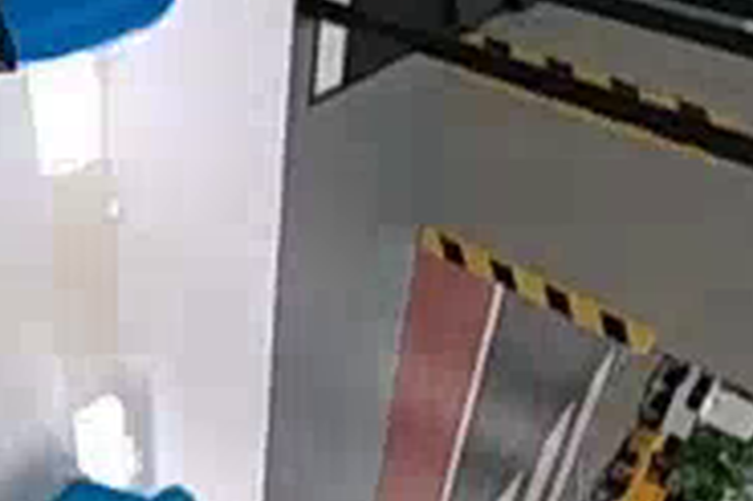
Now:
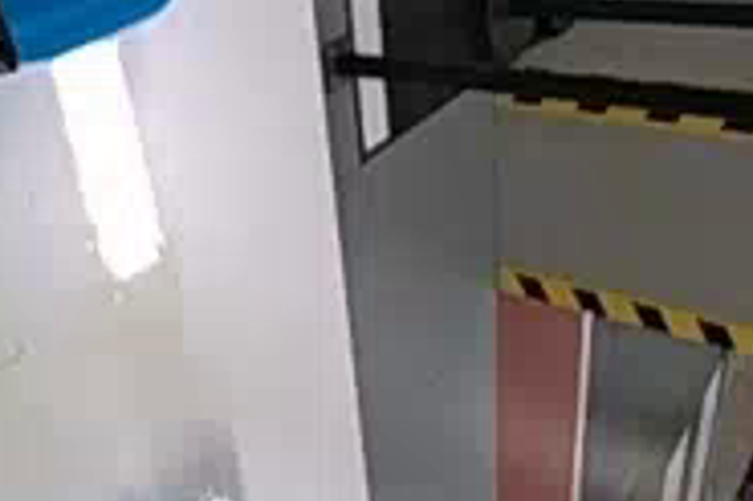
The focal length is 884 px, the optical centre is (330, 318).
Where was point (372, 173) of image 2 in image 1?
[317, 118]
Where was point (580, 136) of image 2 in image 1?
[523, 116]
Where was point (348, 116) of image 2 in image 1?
[304, 56]
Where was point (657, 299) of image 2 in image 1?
[568, 284]
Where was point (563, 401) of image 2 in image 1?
[462, 362]
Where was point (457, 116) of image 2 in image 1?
[409, 75]
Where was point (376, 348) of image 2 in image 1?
[293, 287]
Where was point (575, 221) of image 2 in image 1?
[505, 197]
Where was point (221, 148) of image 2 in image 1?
[184, 125]
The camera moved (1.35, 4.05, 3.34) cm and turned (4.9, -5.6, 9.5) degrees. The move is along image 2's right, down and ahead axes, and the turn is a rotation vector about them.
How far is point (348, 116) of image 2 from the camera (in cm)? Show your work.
Same point in image 1: (304, 56)
Lens distortion: small
Without the rotation = (304, 56) rotated by (-4.9, 5.6, -9.5) degrees = (354, 137)
Disparity in y = 137 - 116 = 21 px
Pixels from centre = 137 - 318 = -181 px
Depth = (focal length · move down - pixels from centre · move ahead) / disparity = (884 · 4.05 - (-181) · 3.34) / 21 = (3580.2 - (-604.54)) / 21 = 4184.74 / 21 = 199.3 cm
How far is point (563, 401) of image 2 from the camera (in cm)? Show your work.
Same point in image 1: (462, 362)
Lens distortion: small
Without the rotation = (462, 362) rotated by (-4.9, 5.6, -9.5) degrees = (565, 409)
Disparity in y = 409 - 401 = 8 px, too small to triangulate
Depth by eye ≈ 381.7 cm
